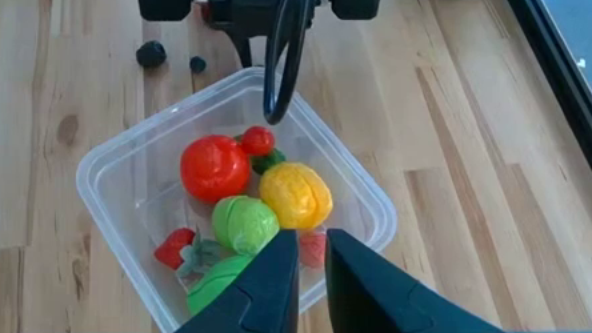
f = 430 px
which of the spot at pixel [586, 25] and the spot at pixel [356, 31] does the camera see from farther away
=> The spot at pixel [586, 25].
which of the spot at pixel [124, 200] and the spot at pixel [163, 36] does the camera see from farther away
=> The spot at pixel [163, 36].
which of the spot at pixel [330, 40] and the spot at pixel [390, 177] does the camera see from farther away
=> The spot at pixel [330, 40].
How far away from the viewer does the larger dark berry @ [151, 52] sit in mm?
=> 423 millimeters.
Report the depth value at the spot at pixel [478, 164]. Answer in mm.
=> 428 millimeters.
